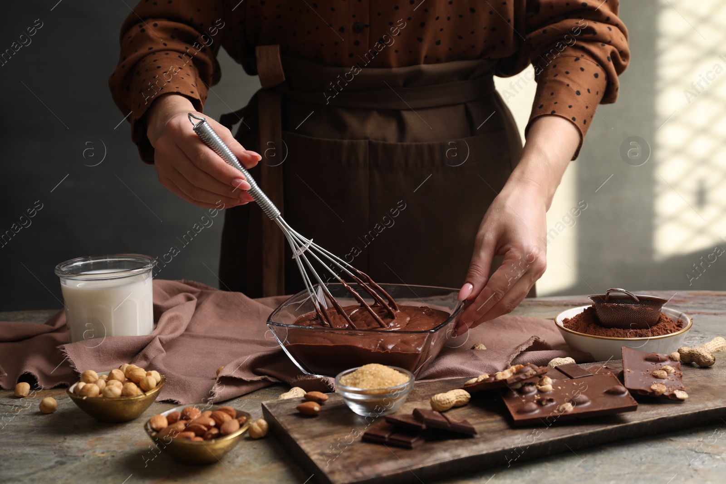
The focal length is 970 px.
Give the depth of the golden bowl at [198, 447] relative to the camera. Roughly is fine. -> 79 centimeters.
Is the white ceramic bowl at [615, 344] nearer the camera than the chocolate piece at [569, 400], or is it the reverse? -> The chocolate piece.
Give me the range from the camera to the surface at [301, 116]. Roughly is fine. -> 129 centimeters.
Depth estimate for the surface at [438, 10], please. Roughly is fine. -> 121 centimeters.
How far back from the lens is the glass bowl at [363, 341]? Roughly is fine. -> 95 centimeters.
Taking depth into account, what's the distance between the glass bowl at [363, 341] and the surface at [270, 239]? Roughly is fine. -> 37 centimeters.
